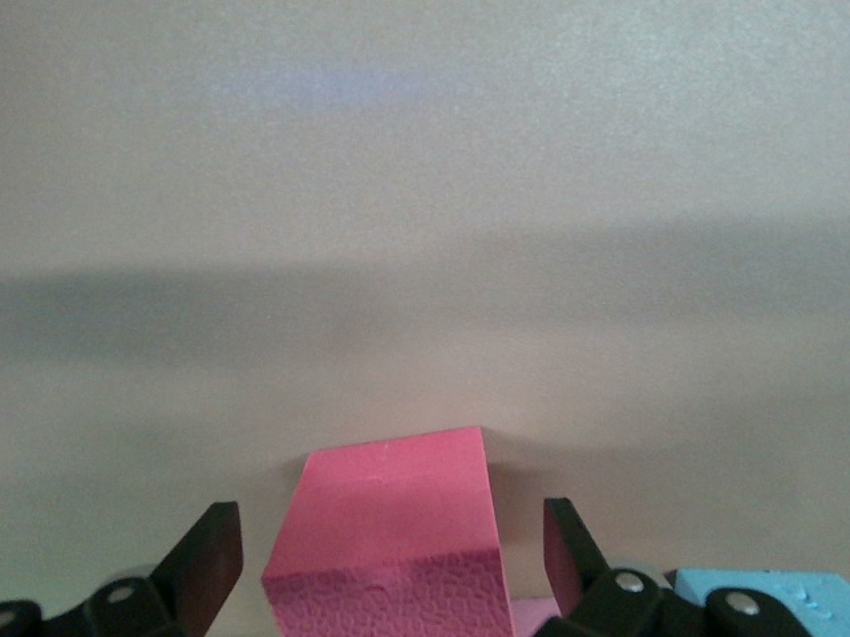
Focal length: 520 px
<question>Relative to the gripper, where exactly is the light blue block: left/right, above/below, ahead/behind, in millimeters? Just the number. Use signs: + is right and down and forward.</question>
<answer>145, 38, 8</answer>
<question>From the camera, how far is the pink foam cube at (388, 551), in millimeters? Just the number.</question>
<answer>130</answer>
